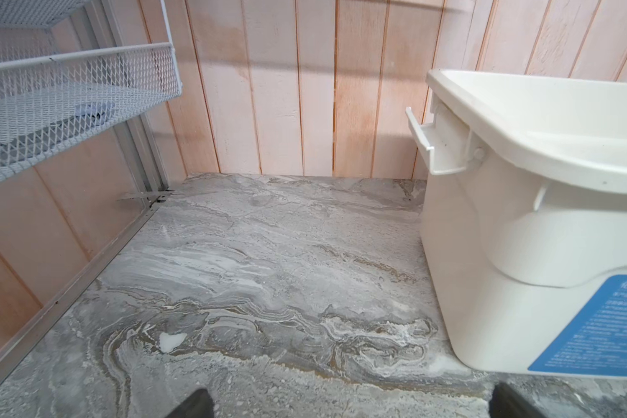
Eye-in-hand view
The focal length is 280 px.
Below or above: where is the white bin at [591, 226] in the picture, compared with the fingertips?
above

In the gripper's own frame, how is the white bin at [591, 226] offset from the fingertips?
0.110 m to the right, 0.036 m up, 0.052 m forward

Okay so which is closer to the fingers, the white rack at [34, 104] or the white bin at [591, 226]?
the white bin

